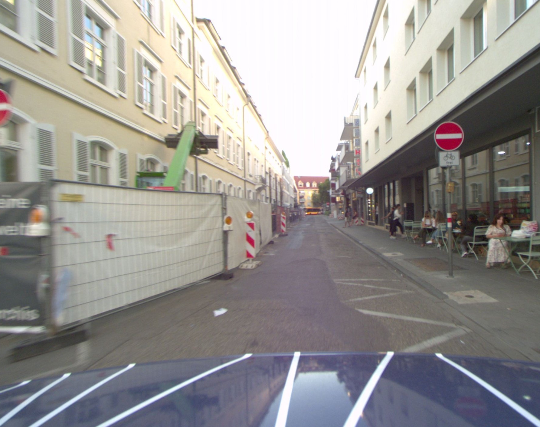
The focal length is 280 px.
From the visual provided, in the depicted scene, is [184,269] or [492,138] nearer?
[184,269]

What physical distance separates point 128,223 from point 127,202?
316 millimetres

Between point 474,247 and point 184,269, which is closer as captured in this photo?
point 184,269

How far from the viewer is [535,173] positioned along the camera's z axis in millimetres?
5274

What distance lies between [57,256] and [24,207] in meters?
0.65

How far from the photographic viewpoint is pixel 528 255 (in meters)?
5.65

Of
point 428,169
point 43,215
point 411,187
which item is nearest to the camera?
point 43,215

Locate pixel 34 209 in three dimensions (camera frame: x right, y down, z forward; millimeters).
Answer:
(-2593, -49, 3382)

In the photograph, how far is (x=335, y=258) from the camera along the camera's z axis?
9475 mm

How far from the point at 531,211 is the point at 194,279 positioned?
732cm

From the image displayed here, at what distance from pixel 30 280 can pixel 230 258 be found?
381 cm

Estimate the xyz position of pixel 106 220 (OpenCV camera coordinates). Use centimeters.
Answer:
(-225, 10, 413)

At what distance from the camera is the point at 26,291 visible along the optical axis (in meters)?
3.44

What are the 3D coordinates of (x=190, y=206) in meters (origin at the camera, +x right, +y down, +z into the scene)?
(-1.51, -0.14, 5.56)

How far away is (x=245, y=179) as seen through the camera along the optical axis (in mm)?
27680

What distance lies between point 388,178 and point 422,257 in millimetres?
9452

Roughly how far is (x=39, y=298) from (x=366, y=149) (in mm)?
23393

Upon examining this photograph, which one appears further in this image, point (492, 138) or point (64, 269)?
point (492, 138)

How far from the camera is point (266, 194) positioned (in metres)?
40.3

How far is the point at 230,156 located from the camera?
2366 centimetres

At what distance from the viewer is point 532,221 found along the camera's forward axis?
17.9 ft

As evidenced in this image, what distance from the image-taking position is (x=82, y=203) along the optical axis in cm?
384

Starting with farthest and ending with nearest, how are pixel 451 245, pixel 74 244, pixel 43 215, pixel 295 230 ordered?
1. pixel 295 230
2. pixel 451 245
3. pixel 74 244
4. pixel 43 215
